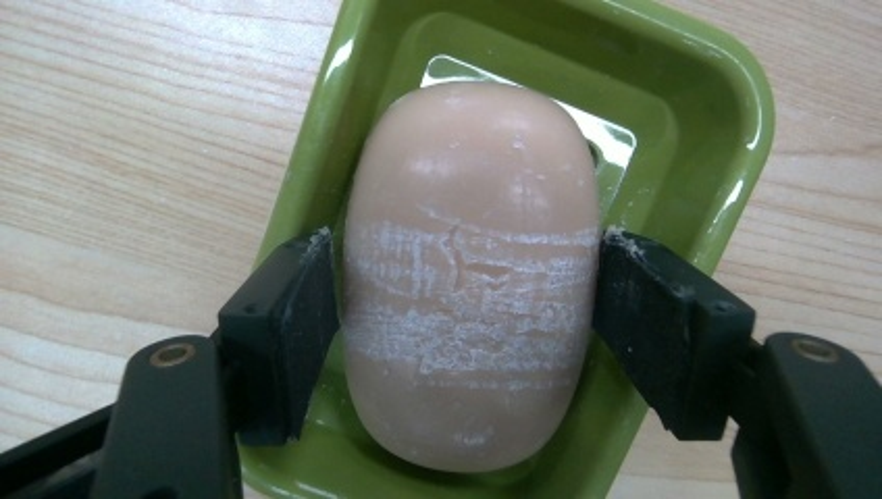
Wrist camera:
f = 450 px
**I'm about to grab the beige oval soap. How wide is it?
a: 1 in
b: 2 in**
b

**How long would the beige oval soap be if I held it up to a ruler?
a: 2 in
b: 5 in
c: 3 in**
c

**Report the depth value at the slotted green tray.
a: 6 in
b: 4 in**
b

